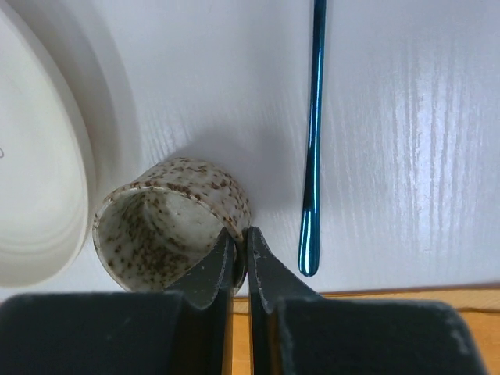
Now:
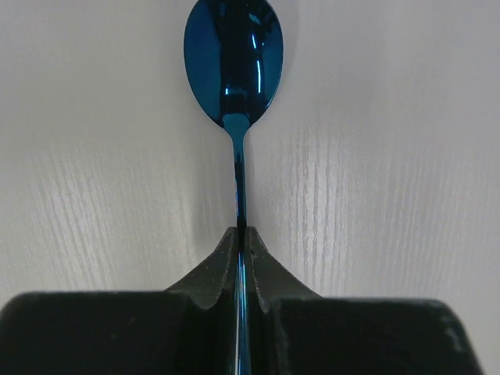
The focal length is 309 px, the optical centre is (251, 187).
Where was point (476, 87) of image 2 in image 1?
out of view
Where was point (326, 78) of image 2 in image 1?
out of view
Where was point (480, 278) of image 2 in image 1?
out of view
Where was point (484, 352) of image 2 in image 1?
out of view
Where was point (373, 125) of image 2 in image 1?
out of view
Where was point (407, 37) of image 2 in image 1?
out of view
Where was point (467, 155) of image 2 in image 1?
out of view
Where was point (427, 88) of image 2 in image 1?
out of view
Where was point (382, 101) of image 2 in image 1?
out of view
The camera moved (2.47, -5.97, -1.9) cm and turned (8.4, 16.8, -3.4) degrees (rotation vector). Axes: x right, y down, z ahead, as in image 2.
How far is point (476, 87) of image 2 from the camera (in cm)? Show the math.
Match in image 1: out of view, so can't triangulate
Depth ≈ 14.6 cm
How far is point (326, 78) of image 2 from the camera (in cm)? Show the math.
Match in image 1: out of view, so can't triangulate
Depth ≈ 14.1 cm
